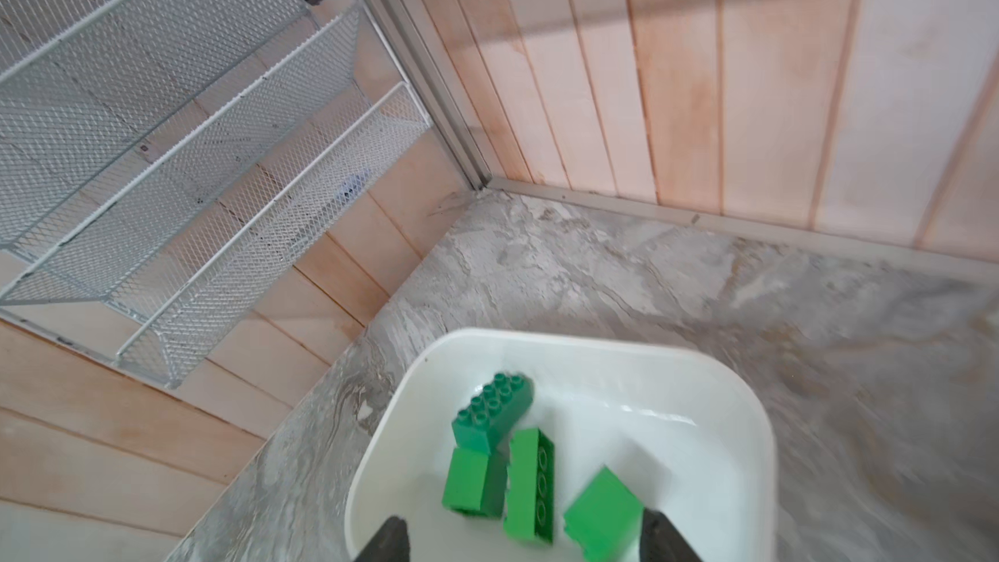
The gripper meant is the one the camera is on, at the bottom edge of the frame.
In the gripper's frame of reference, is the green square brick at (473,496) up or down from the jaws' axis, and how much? Down: 12.9 centimeters.
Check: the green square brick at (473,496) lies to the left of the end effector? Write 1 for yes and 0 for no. 1
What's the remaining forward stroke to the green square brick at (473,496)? 11.8 centimeters.
